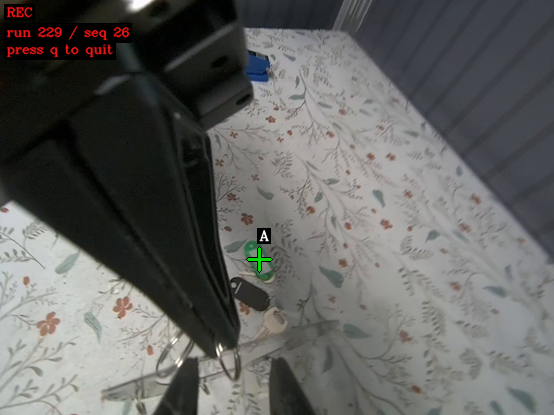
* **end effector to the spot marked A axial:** 0.20m.
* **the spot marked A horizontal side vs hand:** Right.
